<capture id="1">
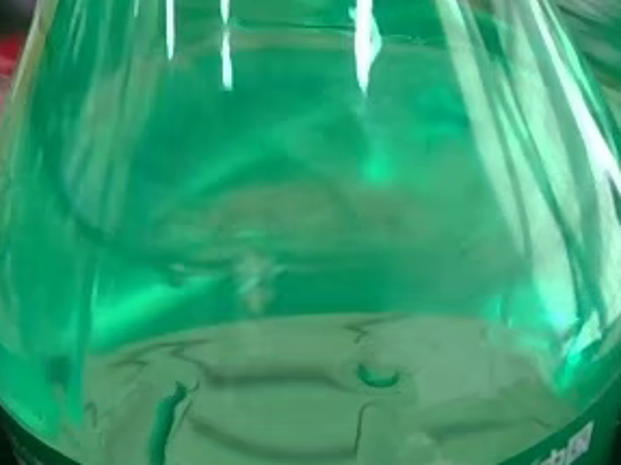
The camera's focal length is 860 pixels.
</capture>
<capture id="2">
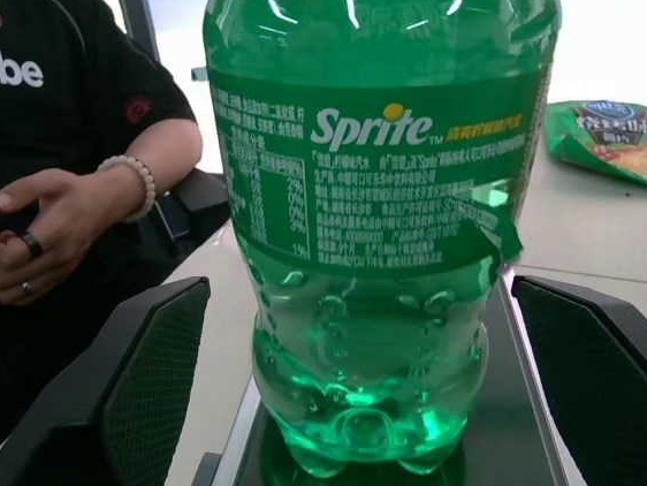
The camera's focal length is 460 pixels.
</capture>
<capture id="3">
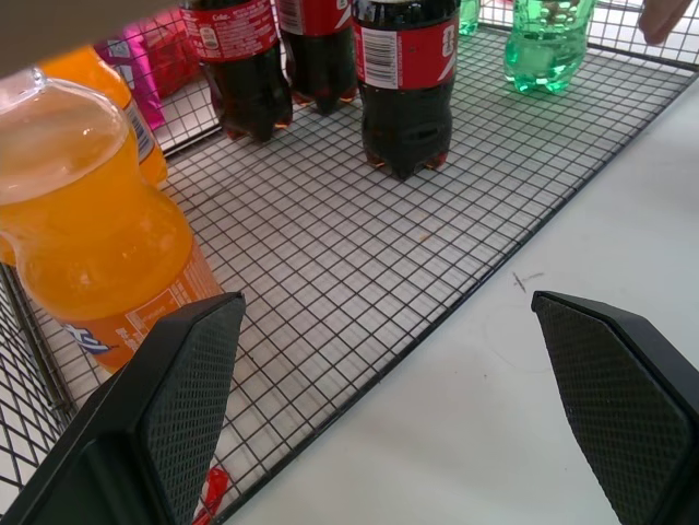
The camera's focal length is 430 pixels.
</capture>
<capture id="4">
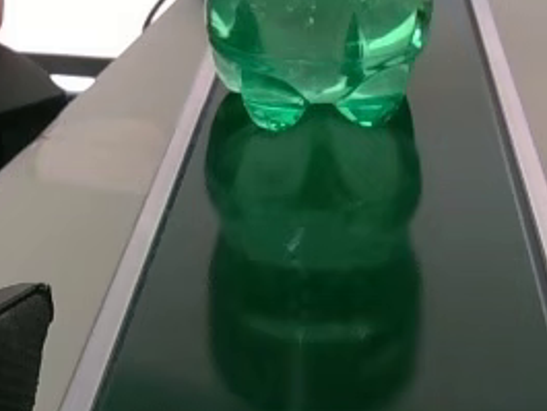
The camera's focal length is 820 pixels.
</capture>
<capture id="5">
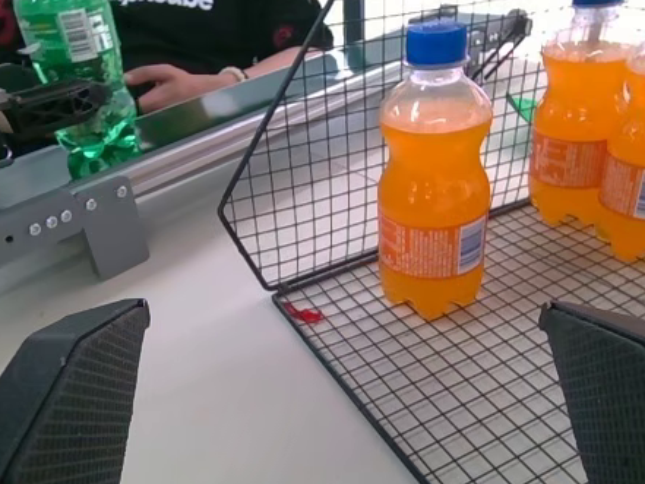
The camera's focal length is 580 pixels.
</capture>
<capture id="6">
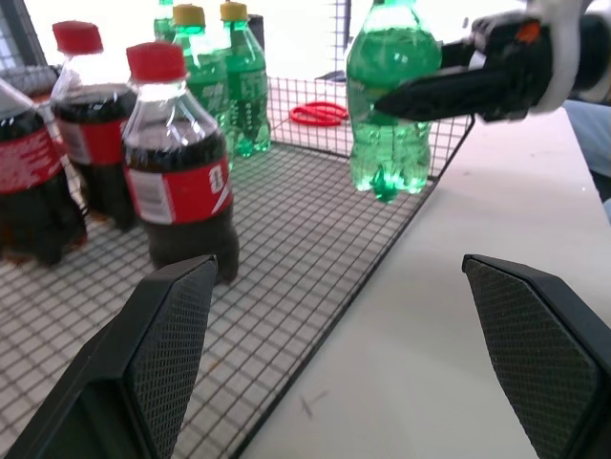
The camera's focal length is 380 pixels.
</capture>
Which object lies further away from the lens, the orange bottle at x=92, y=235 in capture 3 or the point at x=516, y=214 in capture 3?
The point at x=516, y=214 in capture 3
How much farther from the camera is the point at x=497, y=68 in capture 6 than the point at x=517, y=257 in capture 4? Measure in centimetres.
5.1 centimetres
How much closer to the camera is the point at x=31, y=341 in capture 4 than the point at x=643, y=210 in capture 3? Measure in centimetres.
16.0 centimetres
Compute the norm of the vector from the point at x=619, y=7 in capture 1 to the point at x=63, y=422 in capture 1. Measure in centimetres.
22.2 centimetres
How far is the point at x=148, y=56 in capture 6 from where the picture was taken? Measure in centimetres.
19.6 centimetres
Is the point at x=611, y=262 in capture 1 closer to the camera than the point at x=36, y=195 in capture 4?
Yes
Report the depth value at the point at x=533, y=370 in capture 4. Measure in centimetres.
14.3 centimetres
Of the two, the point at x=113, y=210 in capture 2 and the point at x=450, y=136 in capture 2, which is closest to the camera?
The point at x=450, y=136 in capture 2
